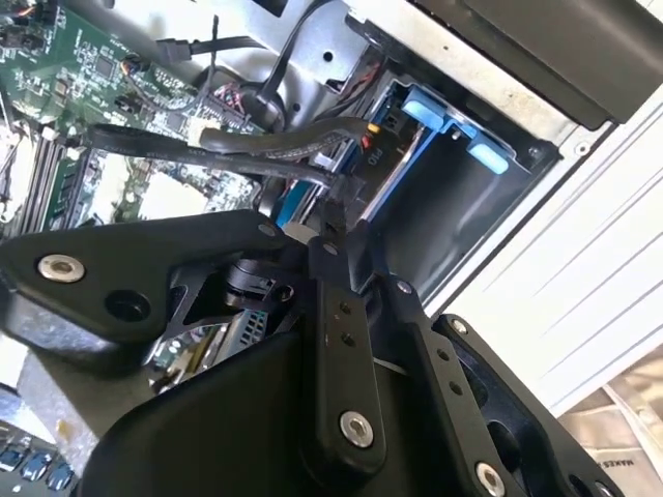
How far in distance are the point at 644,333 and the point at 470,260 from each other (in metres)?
0.319

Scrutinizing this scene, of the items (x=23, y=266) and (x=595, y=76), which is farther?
(x=595, y=76)

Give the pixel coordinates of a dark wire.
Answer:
(250, 140)

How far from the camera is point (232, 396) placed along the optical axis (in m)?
0.068

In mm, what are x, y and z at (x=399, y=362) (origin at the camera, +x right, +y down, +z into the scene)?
(16, 27, 96)

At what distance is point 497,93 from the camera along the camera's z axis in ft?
0.454

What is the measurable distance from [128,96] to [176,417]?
300mm

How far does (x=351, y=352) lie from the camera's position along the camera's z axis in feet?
0.262

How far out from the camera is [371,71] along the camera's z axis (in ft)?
0.679

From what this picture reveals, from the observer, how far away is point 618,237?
1.096 feet

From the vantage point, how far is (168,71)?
0.290 meters

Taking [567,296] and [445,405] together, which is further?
[567,296]

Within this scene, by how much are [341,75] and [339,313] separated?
0.504 ft

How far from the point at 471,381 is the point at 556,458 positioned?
0.027 m

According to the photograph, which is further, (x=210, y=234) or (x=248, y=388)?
(x=210, y=234)

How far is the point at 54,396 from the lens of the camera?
0.207 feet

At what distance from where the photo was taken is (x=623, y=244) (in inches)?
13.25

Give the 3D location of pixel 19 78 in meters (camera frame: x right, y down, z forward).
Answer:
(-0.228, -0.124, 0.298)
